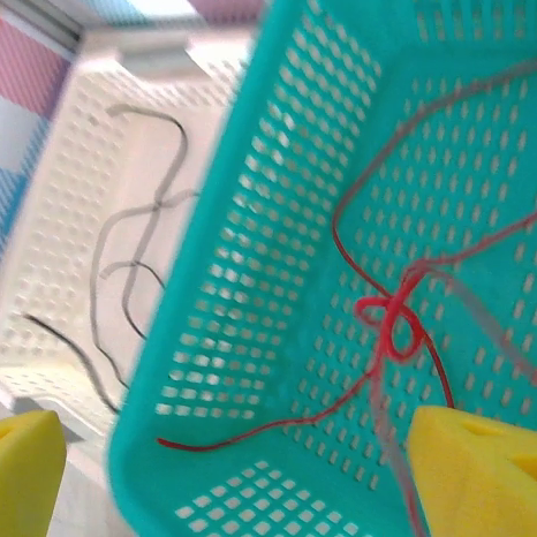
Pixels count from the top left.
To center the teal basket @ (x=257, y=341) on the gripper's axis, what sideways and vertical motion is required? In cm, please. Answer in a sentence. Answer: The alignment correction needed for the teal basket @ (x=257, y=341) in the gripper frame is 1.7 centimetres to the right and 10.0 centimetres down.
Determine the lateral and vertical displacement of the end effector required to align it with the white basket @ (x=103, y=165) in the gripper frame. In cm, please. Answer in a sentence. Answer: To center the white basket @ (x=103, y=165) on the tool axis, the gripper moves 12.3 centimetres to the left and 3.7 centimetres down.
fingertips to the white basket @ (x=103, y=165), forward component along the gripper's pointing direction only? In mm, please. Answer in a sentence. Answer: Projected onto the approach axis, the distance from the fingertips to the white basket @ (x=103, y=165) comes to 365 millimetres.
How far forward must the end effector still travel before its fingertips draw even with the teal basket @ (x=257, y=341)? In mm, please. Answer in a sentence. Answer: The forward offset of the teal basket @ (x=257, y=341) from the gripper's fingertips along the gripper's pointing direction is 168 millimetres.
